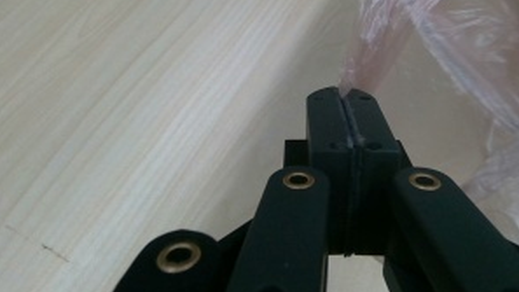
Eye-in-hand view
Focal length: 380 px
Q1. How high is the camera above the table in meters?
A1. 0.232 m

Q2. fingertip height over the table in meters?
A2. 0.129 m

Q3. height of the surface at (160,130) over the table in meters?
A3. 0.000 m

